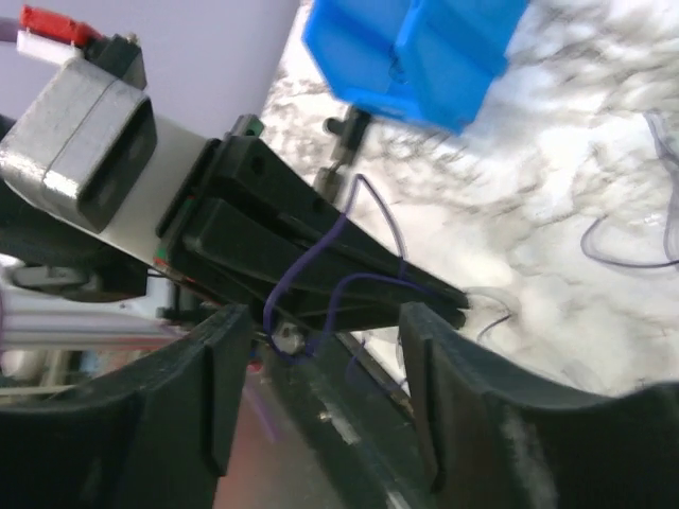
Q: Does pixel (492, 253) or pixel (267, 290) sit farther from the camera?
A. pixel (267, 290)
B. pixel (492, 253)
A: B.
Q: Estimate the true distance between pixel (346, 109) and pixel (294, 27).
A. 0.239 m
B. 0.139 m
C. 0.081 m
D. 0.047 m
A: A.
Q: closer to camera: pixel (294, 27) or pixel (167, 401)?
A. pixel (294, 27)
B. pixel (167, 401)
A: B.
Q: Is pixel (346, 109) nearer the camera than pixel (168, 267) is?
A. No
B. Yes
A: A.
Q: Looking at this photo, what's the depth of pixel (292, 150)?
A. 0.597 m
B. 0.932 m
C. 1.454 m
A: A.
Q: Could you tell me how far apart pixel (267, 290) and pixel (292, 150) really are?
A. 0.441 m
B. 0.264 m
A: A.
